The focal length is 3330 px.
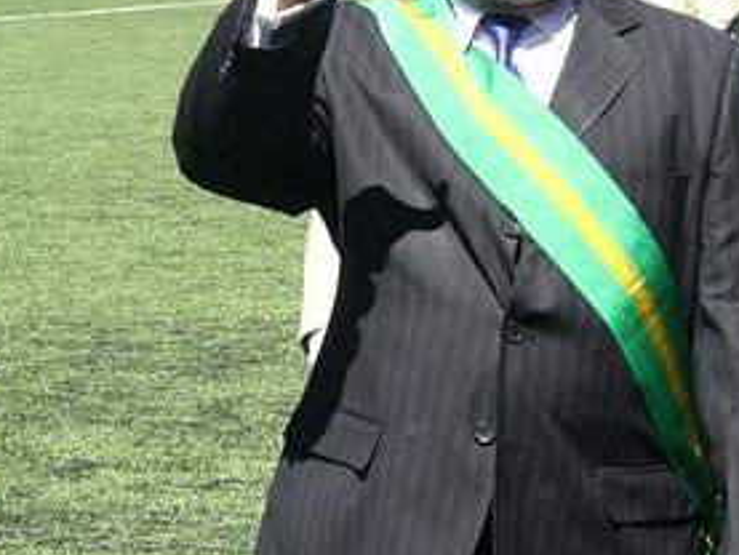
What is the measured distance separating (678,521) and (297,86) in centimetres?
70

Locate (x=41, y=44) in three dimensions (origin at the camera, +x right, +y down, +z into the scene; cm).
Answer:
(-283, -202, 2885)

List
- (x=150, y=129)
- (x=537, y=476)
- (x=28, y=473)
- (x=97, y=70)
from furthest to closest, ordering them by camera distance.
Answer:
(x=97, y=70) > (x=150, y=129) > (x=28, y=473) > (x=537, y=476)

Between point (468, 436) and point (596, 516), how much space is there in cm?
18

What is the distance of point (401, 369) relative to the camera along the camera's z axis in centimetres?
401

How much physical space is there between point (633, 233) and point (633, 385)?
185 mm

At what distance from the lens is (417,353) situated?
13.1 feet

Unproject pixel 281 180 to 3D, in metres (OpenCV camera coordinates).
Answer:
(-0.11, -0.12, 4.14)

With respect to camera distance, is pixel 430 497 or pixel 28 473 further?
pixel 28 473

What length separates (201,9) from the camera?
3572 centimetres

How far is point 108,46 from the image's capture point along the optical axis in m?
28.6

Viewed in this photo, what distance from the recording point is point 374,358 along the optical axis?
403cm

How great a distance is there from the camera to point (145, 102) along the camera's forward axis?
2244 centimetres

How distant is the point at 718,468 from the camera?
405cm

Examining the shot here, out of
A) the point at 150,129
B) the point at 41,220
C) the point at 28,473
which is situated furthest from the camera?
the point at 150,129

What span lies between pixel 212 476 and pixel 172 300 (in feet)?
12.1

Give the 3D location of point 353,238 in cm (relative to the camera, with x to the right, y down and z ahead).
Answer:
(-2, -5, 410)

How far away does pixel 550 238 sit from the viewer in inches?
155

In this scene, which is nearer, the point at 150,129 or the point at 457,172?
the point at 457,172

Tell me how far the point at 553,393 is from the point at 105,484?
5.07 m

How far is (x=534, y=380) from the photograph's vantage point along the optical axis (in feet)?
13.0

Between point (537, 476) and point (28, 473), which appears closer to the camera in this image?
point (537, 476)

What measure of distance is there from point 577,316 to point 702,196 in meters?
0.22
